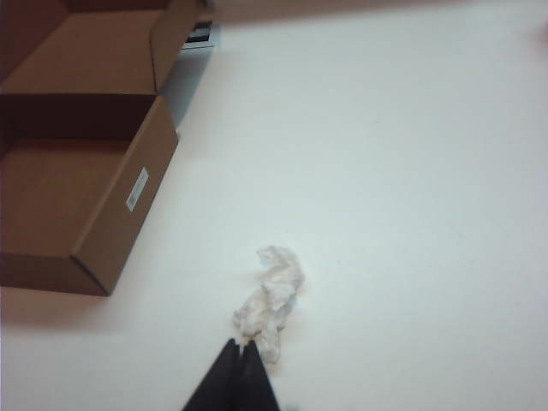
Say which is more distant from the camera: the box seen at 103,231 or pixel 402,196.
pixel 402,196

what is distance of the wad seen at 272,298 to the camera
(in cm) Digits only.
30.2

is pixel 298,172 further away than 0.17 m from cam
yes

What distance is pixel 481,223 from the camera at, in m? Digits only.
0.329

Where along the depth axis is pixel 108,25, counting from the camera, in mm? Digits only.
494

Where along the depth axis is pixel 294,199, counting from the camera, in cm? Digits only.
36.4

